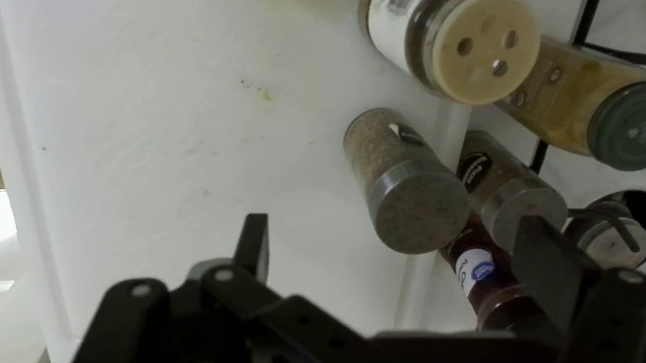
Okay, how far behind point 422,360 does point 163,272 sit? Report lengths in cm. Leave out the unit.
23

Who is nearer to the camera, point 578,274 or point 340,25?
point 578,274

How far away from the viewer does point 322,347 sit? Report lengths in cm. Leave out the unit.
8

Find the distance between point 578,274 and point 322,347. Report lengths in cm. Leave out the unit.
8

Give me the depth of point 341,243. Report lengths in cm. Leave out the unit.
32

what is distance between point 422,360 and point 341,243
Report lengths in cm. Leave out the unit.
23

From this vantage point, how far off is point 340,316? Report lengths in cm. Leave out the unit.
36

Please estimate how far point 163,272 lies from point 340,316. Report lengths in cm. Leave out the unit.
14

